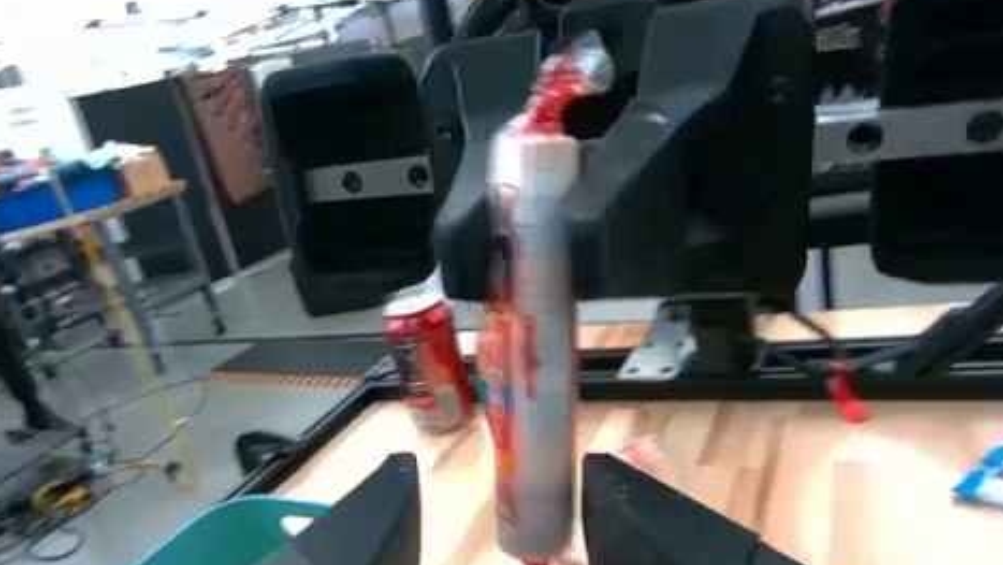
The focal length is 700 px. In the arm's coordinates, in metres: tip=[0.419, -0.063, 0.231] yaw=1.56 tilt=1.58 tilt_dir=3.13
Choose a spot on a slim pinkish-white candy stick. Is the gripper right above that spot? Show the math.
Slim pinkish-white candy stick: pixel (531, 355)
Going straight down, the gripper lands at: (504, 482)
Offset right in the image ≈ 0.007 m
Offset up in the image ≈ -0.006 m (measured in the arm's xy plane; from this camera angle, the point appears above the landing spot)
Image right, in the arm's axes = (cos(yaw), sin(yaw)) = (cos(1.56), sin(1.56)) = (0.011, 1.000)
Image up, in the arm's axes = (-sin(yaw), cos(yaw)) = (-1.000, 0.011)
Move = offset right × image right + offset up × image up = 0.007 × (0.011, 1.000) + (-0.006) × (-1.000, 0.011) = (0.006, 0.007) m
Target = tip + move = (0.419, -0.063) + (0.006, 0.007) = (0.425, -0.056) m
Length of the move = √(0.006² + 0.007²) = 0.009 m
Lined up (within 0.02 m)? 0.009 < 0.02, so yes
